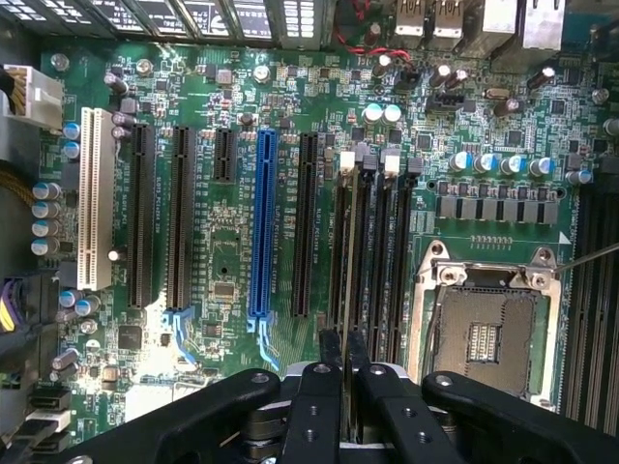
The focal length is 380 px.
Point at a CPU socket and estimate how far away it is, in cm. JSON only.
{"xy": [484, 338], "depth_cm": 19.4}
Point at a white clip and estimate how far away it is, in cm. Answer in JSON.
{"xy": [348, 161], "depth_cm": 17.2}
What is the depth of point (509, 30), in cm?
16.0
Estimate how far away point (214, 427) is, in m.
0.09
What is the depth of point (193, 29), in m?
0.18
